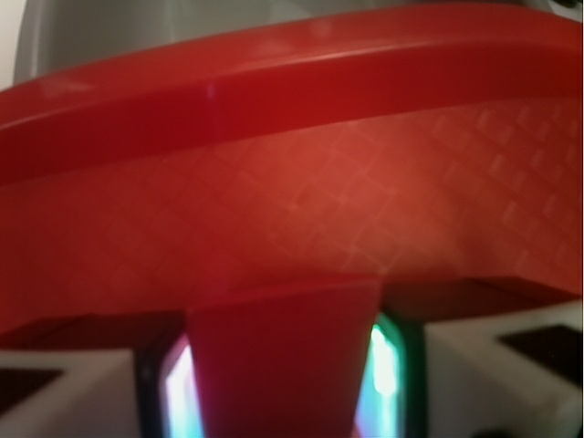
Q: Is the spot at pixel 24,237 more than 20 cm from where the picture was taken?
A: No.
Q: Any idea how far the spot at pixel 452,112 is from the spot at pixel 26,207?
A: 12.4 cm.
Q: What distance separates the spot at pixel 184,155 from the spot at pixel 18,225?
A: 5.3 cm.
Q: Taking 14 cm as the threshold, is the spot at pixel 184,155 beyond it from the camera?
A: No.
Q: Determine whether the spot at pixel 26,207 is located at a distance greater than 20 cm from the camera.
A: No.
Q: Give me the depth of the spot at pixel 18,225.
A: 8.1 cm.
